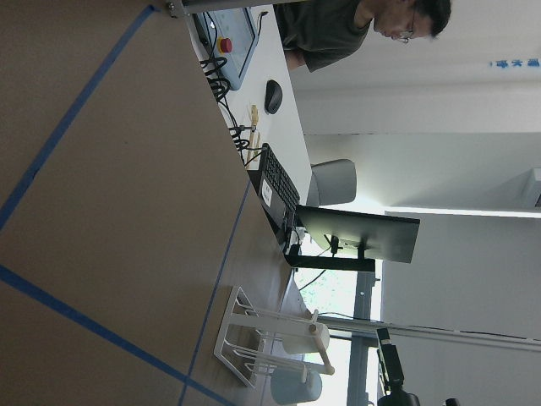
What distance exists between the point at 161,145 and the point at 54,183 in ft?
0.570

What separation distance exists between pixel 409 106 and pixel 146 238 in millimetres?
2205

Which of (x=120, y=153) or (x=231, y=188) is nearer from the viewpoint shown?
(x=120, y=153)

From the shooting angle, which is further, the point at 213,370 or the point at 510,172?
the point at 510,172

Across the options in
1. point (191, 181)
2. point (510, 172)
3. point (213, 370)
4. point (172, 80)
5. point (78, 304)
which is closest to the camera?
point (78, 304)

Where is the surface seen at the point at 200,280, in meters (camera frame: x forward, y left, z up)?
(0.630, 0.112, -0.120)

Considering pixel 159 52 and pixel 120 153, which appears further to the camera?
pixel 159 52

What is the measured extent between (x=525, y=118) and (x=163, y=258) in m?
2.260

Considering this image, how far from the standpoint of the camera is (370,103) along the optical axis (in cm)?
243.7

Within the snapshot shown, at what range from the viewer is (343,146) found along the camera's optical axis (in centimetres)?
245.5

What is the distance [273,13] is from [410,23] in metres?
0.562

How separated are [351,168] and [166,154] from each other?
189.7cm

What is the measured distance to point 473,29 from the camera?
238.0cm

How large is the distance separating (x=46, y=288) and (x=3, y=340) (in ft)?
0.174

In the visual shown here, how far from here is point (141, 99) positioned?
0.471 metres

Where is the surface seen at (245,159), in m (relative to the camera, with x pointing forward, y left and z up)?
(1.056, 0.068, 0.123)

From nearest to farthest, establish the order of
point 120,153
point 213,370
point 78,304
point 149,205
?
point 78,304, point 120,153, point 149,205, point 213,370

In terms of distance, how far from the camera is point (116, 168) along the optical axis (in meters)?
0.435

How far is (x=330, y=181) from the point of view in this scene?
2.427 meters

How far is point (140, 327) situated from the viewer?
48.6cm

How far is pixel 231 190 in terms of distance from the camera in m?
0.728

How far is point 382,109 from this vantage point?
7.843 feet

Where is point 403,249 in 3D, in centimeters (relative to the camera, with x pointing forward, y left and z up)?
(121.7, -41.0, -13.8)
